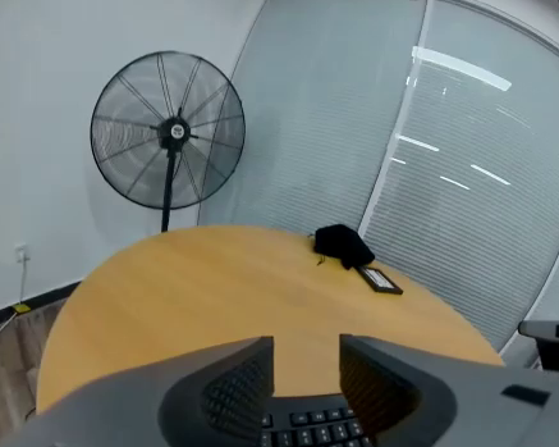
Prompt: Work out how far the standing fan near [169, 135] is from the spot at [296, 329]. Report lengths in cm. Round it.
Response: 100

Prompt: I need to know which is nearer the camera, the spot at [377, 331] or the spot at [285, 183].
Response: spot at [377, 331]

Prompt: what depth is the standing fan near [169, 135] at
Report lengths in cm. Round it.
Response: 86

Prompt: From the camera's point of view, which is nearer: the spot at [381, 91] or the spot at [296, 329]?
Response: spot at [296, 329]

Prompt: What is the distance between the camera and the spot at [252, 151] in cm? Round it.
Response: 111

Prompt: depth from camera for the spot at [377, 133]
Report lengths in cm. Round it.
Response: 79

